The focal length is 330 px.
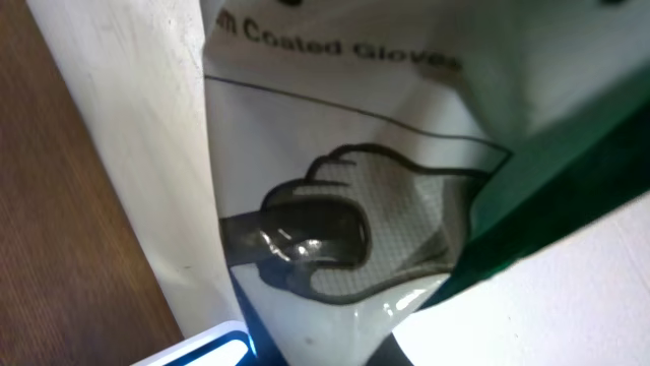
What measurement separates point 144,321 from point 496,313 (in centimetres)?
27.4

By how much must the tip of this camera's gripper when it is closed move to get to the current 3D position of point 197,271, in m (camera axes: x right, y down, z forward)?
(-0.111, 0.045, 0.198)

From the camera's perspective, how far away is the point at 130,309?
0.269 meters

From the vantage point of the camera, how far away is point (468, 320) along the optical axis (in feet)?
0.750

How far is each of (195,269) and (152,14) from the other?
23.0 centimetres

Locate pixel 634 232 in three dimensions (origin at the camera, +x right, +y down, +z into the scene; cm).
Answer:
(18.8, 3.0, 19.7)

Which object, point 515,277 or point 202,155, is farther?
point 202,155

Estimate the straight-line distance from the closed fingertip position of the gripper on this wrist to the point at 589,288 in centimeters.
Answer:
20.5

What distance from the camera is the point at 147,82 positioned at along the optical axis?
0.972 feet

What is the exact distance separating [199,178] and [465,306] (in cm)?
23.3

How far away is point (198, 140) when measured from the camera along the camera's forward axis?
0.285m

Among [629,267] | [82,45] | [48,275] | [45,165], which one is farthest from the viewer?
[82,45]

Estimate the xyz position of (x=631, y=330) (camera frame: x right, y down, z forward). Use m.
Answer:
(0.190, 0.092, 0.202)

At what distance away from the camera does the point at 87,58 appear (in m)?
0.314

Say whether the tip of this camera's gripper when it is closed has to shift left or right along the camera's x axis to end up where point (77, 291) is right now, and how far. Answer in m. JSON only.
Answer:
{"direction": "left", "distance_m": 0.180}

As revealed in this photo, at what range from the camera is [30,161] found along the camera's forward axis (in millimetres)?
255

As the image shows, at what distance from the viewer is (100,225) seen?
0.281 metres

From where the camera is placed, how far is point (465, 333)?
0.230 meters

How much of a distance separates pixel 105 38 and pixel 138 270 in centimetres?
21.9

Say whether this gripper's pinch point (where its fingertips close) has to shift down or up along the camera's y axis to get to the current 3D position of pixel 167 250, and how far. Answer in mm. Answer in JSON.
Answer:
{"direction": "down", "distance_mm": 28}

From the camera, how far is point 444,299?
0.759 ft

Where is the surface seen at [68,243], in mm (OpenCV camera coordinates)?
(-195, 47, 251)

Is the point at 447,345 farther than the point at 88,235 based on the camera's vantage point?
No

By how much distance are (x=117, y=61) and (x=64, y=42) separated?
68mm

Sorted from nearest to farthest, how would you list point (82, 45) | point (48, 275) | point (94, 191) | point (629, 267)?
point (629, 267) < point (48, 275) < point (94, 191) < point (82, 45)

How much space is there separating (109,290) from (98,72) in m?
0.202

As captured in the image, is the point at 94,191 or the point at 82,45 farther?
the point at 82,45
